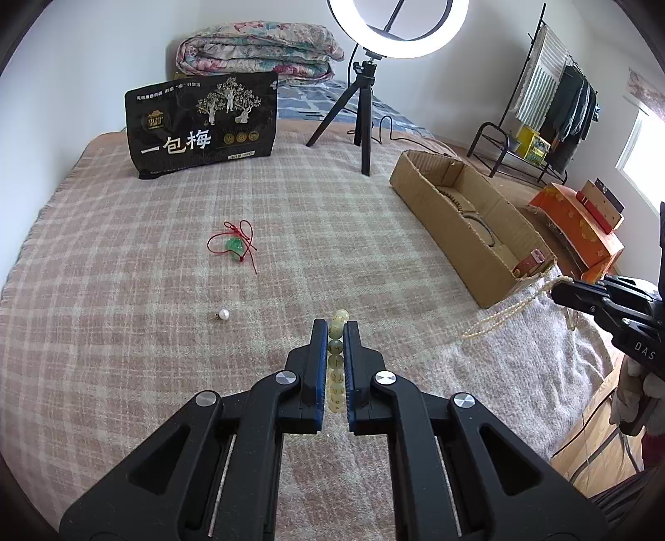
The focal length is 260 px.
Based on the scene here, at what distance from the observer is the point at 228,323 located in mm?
195

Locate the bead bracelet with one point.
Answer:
[336, 357]

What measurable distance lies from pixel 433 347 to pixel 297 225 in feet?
0.638

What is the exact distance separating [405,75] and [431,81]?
22.6 centimetres

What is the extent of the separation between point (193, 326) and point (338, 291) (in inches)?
5.34

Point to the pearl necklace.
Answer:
[511, 310]

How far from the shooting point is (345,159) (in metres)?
0.439

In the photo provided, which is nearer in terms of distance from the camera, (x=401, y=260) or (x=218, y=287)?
(x=218, y=287)

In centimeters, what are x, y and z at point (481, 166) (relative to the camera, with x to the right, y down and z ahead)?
(119.8, -77.3, 172.3)

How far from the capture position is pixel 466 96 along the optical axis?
158.1 centimetres

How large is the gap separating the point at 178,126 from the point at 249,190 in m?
0.153

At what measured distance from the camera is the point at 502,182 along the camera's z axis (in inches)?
64.49

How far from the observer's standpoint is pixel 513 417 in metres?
0.174

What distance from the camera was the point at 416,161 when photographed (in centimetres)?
38.4

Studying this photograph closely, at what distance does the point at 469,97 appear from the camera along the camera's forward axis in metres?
1.586

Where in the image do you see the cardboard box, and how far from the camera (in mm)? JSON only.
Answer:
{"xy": [469, 250], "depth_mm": 263}

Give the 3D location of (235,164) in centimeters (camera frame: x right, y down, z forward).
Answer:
(-15.3, -15.4, 36.1)

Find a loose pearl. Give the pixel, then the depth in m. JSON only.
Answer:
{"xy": [224, 313], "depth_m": 0.194}

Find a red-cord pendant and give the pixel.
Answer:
(235, 244)

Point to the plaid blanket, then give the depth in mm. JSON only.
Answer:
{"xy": [125, 333], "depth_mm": 160}

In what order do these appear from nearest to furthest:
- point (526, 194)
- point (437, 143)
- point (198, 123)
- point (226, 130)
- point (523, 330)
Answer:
point (523, 330)
point (198, 123)
point (226, 130)
point (437, 143)
point (526, 194)

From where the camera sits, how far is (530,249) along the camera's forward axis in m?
0.320
